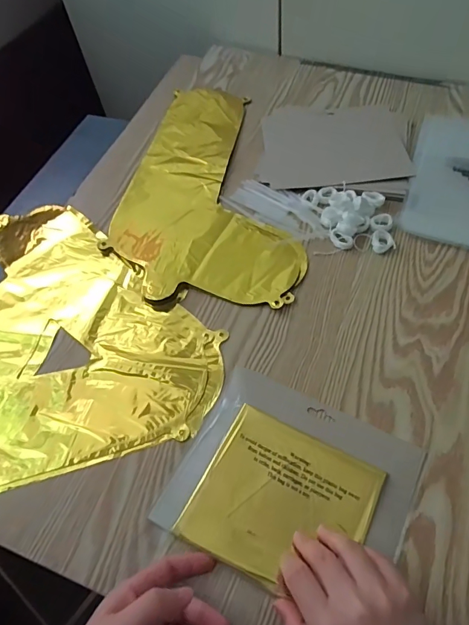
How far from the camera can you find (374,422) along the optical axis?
0.394 m

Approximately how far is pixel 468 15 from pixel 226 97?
385mm

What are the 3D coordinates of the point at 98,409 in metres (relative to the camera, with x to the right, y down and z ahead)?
(-0.135, 0.097, 0.425)

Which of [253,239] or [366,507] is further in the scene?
[253,239]

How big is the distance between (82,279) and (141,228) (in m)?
0.099

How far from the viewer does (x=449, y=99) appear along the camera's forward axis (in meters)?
0.665

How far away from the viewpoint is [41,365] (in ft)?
1.518

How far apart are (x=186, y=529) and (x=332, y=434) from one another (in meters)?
0.153

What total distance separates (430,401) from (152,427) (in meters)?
0.269

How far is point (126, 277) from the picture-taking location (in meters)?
0.515

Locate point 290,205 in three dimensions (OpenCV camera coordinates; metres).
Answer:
(0.073, -0.140, 0.556)

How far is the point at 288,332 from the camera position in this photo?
0.457 m

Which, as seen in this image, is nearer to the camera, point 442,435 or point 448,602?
point 448,602

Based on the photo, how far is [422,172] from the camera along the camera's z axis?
563mm

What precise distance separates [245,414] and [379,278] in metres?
0.225

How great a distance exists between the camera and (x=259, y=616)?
320 mm

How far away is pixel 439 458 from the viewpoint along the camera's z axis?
0.371 m

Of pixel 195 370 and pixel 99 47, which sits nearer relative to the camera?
pixel 195 370

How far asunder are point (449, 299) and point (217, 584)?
0.365 meters

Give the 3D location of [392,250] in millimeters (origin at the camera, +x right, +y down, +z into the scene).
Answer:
(190, -75, 503)

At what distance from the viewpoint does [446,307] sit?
457 mm

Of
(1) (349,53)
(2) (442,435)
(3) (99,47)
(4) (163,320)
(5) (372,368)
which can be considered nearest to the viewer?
(2) (442,435)

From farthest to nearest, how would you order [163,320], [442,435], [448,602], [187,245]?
[187,245]
[163,320]
[442,435]
[448,602]
